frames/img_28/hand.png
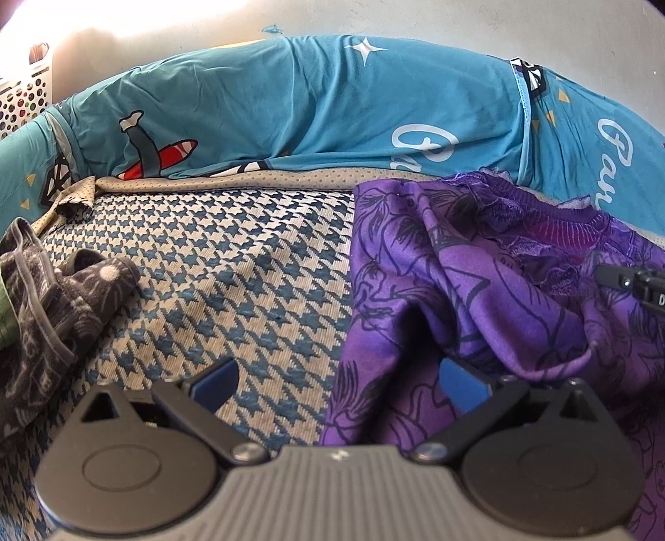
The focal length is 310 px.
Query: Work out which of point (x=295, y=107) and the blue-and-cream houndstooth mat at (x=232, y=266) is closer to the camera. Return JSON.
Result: {"value": "blue-and-cream houndstooth mat at (x=232, y=266)"}
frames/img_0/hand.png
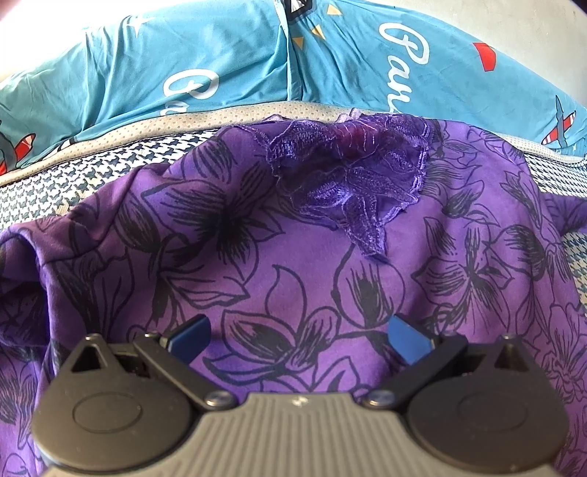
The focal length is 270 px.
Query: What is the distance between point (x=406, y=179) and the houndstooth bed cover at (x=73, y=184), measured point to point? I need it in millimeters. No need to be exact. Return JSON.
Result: {"value_mm": 347}
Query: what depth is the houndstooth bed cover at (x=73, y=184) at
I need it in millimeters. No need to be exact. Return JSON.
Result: {"value_mm": 220}
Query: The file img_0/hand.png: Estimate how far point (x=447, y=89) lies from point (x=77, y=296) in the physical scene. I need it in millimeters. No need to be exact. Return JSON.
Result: {"value_mm": 491}
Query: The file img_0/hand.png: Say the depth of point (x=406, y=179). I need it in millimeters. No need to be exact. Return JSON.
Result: {"value_mm": 226}
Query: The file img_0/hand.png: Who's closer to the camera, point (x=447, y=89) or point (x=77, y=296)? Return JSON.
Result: {"value": "point (x=77, y=296)"}
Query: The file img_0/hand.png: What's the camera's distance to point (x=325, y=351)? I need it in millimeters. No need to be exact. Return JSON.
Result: {"value_mm": 148}
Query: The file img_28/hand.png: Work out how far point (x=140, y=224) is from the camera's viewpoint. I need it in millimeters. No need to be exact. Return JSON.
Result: {"value_mm": 290}
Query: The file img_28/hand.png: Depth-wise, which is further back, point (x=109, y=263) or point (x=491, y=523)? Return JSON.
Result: {"value": "point (x=109, y=263)"}
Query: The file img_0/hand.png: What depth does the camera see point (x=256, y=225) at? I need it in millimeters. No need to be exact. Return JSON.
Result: {"value_mm": 181}
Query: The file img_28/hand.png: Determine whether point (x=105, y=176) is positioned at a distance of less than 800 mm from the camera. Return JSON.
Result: {"value": true}
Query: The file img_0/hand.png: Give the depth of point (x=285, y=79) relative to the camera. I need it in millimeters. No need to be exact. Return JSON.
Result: {"value_mm": 293}
